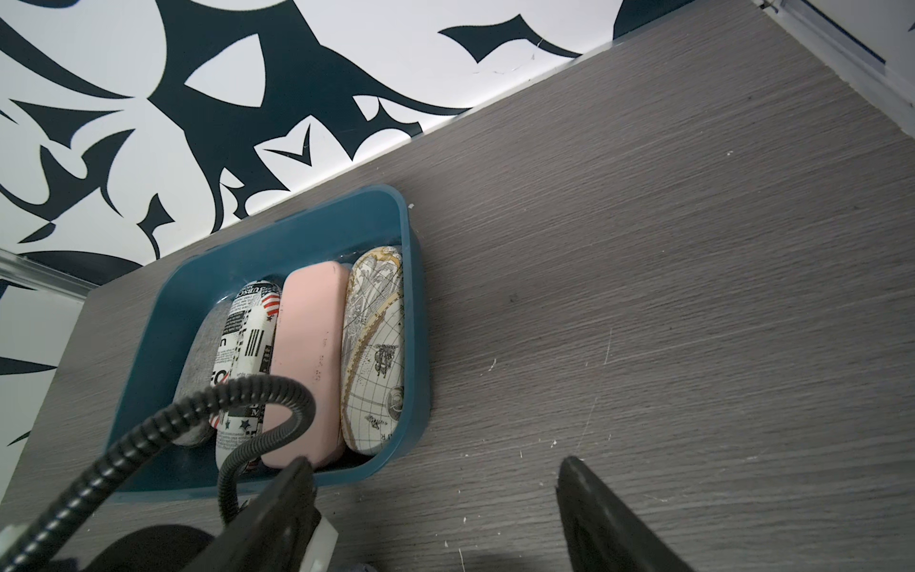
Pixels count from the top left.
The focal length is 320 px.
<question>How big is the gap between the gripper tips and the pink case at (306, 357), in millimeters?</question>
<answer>211 millimeters</answer>
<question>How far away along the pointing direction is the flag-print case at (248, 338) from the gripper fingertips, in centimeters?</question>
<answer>18.6 centimeters</answer>
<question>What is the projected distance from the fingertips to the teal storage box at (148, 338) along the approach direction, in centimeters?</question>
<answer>24.4 centimeters</answer>
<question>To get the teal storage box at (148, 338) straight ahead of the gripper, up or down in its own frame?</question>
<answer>Down</answer>
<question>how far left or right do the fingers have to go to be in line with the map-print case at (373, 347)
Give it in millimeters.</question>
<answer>Left: 54 millimeters</answer>
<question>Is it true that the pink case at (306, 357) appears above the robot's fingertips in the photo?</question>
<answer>Yes</answer>
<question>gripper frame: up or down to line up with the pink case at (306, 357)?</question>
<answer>Down</answer>
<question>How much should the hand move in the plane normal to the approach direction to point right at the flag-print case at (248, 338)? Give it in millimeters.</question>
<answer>Left: 183 millimeters; down: 85 millimeters</answer>
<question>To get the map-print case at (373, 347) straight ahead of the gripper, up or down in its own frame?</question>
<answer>Down</answer>
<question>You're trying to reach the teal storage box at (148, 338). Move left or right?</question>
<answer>Left</answer>
